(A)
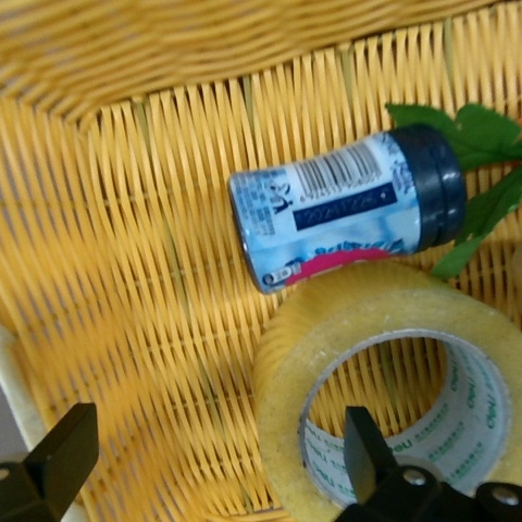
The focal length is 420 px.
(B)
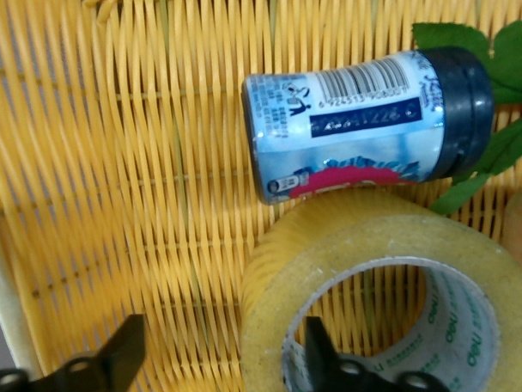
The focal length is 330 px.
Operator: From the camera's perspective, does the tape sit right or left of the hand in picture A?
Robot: right
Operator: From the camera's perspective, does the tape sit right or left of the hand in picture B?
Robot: right
